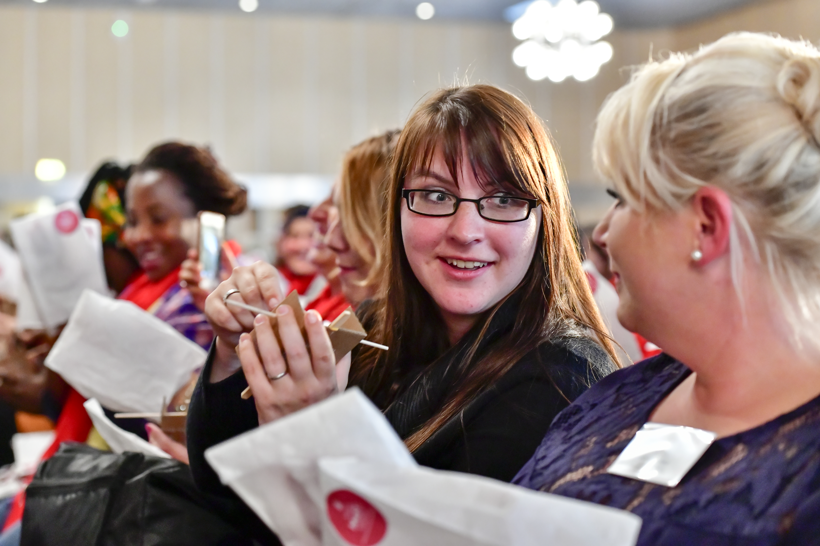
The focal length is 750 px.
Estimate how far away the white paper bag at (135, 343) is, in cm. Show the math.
Edge pixels: (69, 319), (185, 383)
Real size ≈ 32.5 cm
Size in pixels = √((185 − 69)² + (383 − 319)²) = 132 px
Distance = focal length × real size ÷ size in pixels = 750 × 32.5 ÷ 132 = 184.7 cm
